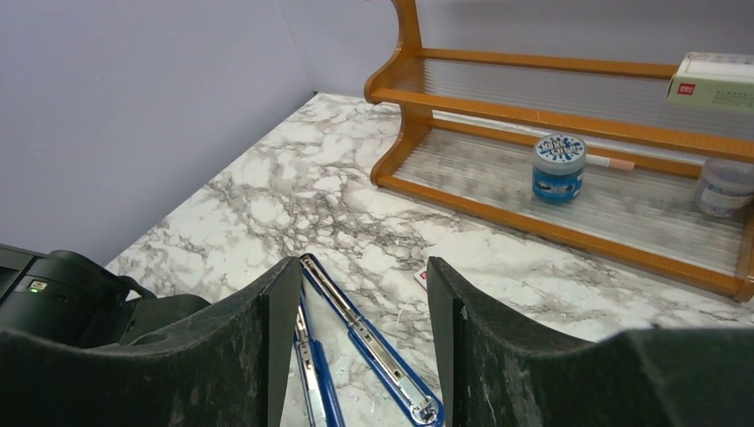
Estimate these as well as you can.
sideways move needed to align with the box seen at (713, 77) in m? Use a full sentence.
The horizontal offset in the image from the tool tip to the box seen at (713, 77) is 0.329 meters right.

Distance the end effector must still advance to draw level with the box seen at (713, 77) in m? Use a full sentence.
The along-axis distance from the fingertips to the box seen at (713, 77) works out to 0.257 meters.

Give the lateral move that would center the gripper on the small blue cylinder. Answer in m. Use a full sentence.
Relative to the jaws, the side-to-side position of the small blue cylinder is 0.238 meters right.

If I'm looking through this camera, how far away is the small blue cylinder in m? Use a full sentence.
From where the picture was taken, the small blue cylinder is about 0.498 meters away.

